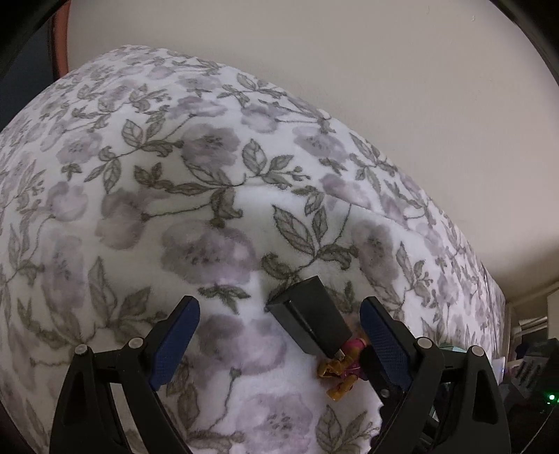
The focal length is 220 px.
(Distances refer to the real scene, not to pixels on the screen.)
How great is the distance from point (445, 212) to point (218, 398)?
1.453 ft

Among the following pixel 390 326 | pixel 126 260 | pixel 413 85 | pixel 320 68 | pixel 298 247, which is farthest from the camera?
pixel 320 68

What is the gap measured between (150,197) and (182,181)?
32 millimetres

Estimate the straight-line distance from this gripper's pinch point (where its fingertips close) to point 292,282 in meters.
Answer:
0.041

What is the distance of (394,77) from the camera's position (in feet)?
0.692

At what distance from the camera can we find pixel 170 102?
0.681 ft

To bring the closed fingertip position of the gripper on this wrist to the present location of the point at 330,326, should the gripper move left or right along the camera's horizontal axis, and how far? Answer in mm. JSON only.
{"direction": "right", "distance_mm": 33}

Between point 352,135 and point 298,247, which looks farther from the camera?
point 352,135

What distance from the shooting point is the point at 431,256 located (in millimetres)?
243

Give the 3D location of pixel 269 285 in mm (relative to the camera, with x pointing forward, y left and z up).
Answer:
(163, 7, -35)

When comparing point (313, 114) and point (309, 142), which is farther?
point (313, 114)

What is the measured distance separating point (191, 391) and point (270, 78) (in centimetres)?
42.5

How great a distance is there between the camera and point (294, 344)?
151mm

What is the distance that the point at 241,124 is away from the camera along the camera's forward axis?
0.734 feet

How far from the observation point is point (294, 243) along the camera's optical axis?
18.4 centimetres

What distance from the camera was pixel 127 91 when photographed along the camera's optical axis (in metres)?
0.197

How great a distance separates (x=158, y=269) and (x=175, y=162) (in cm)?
10.3

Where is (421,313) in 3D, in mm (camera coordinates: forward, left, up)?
(201, -167, -86)

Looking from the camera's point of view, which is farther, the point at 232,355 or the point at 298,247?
the point at 298,247

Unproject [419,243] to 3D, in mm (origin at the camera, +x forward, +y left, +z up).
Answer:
(240, -185, -5)

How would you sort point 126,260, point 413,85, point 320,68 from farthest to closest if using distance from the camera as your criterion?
point 320,68 → point 413,85 → point 126,260

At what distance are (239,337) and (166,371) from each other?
7.8 centimetres

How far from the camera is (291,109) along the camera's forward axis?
0.869 ft

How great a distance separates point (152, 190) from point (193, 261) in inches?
2.98

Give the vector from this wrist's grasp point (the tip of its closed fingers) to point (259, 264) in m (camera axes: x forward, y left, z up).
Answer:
(0.037, 0.015, 0.015)

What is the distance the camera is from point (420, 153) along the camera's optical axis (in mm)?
275

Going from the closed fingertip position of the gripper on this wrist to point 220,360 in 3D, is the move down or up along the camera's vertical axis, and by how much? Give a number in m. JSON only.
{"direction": "down", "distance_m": 0.050}
